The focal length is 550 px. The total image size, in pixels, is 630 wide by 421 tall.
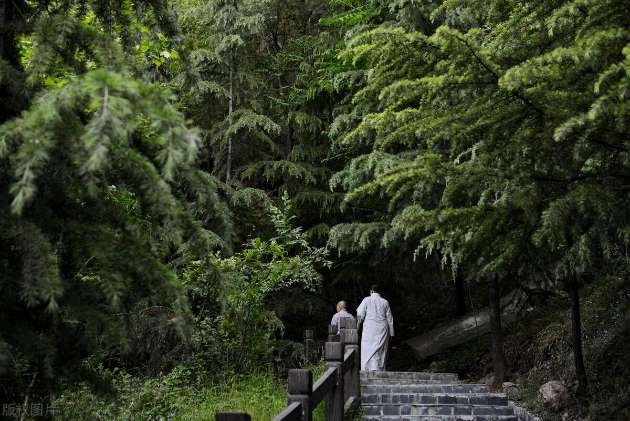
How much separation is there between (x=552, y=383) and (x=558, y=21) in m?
5.83

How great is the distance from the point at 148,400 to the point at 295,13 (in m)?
12.9

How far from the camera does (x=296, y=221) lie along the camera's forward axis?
1537 cm

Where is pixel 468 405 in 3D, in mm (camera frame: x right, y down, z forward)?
(2257, 2873, 8164)

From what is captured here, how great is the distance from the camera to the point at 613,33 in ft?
12.1

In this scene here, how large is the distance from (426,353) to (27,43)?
11.6 meters

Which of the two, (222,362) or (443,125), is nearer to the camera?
(443,125)

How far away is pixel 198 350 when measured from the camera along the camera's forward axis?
9.31 metres

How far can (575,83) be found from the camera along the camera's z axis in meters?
4.60

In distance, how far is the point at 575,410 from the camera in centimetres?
777

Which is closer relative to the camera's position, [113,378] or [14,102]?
[14,102]

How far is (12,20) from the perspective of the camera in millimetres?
3238

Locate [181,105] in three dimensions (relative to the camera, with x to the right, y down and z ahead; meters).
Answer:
(-2.00, -1.58, 8.33)

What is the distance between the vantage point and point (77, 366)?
324 cm

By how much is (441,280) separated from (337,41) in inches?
408

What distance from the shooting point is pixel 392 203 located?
5199mm

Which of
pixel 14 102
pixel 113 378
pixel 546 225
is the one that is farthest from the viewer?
pixel 113 378

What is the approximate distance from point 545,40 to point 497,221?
194cm

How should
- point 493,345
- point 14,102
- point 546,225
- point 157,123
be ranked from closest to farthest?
point 157,123 → point 14,102 → point 546,225 → point 493,345

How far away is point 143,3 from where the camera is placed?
3.93 metres

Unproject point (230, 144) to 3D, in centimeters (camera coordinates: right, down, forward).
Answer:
(-221, -172, 1454)

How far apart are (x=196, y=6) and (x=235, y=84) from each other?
2.93m
